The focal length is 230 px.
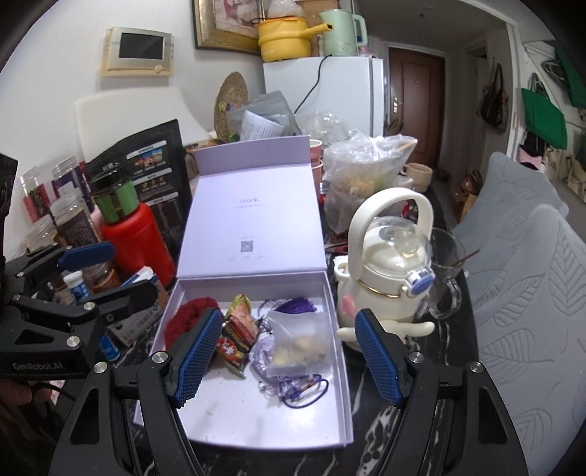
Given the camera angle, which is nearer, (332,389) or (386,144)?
(332,389)

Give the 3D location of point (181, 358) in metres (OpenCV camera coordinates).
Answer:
(-0.042, 0.043, 0.074)

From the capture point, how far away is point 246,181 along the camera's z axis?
0.40 m

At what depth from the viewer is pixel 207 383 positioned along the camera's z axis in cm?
23.7

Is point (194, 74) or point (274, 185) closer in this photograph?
point (274, 185)

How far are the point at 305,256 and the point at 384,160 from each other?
220 mm

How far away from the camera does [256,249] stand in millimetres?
326

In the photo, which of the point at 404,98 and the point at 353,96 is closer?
the point at 353,96

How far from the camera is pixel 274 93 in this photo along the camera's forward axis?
44.4cm

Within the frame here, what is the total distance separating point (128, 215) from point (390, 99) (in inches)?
150.08

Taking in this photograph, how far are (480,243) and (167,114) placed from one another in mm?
1014

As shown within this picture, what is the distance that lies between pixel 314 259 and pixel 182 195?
277mm

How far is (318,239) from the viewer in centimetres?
32.8

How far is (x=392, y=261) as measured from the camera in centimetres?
18.0

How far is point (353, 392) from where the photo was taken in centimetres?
22.1

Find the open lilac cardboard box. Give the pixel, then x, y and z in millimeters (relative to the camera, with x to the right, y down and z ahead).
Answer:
(339, 370), at (54, 128, 212)

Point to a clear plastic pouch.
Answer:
(300, 342)

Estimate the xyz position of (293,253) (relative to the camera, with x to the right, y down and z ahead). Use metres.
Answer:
(0.007, 0.006, 0.319)

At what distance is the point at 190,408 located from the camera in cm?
20.8
